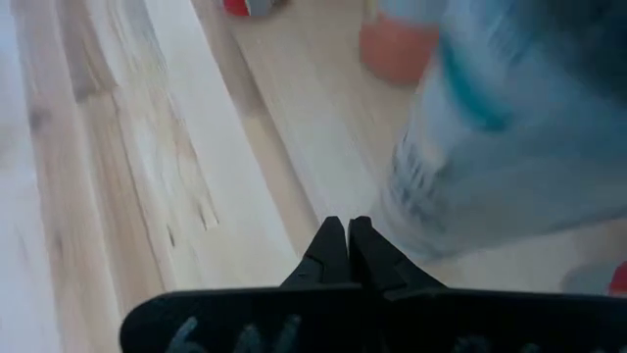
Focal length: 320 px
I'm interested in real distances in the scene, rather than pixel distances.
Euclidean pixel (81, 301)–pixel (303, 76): 9 inches
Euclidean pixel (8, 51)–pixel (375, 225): 16 inches
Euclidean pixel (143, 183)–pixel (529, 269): 11 inches
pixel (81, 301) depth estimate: 9 inches
